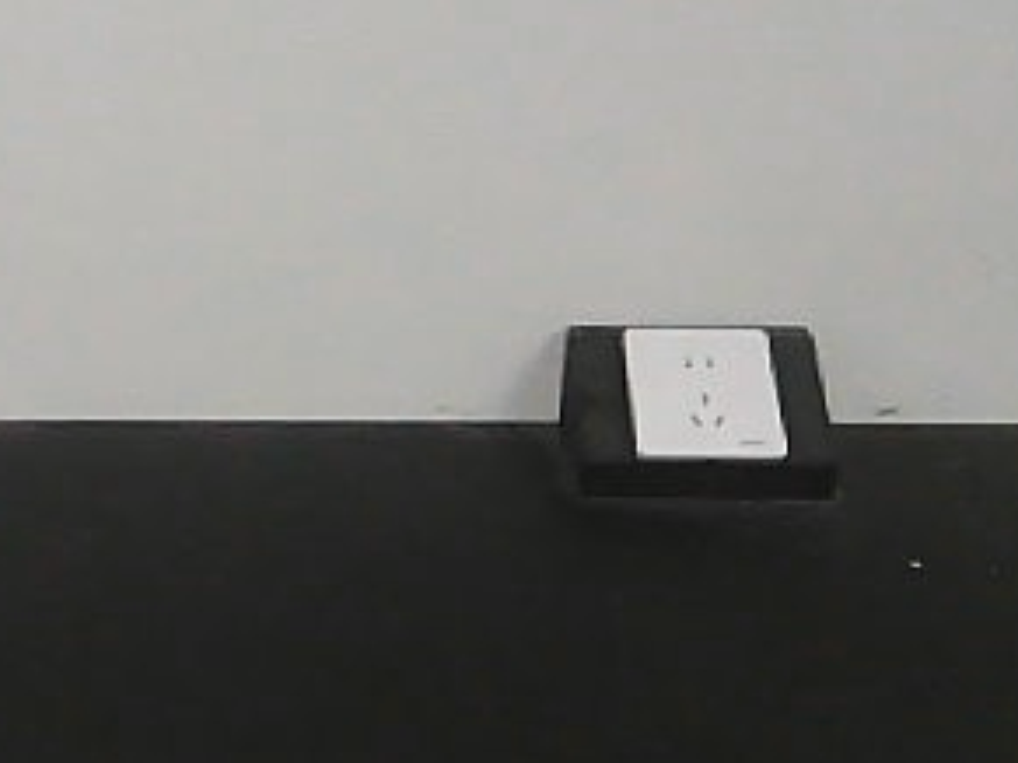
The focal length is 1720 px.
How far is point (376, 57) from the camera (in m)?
0.980
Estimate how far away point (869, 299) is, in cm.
104.5
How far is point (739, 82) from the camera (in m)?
0.982
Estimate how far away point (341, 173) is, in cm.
101.3
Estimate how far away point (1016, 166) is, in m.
1.013
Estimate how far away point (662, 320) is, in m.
1.038
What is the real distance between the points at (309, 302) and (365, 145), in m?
0.104
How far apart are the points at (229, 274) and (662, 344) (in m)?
0.262
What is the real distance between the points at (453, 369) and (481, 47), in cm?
20.6
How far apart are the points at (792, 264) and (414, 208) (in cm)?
23.0
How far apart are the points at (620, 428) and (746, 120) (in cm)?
19.1
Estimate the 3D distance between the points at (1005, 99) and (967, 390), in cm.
18.7
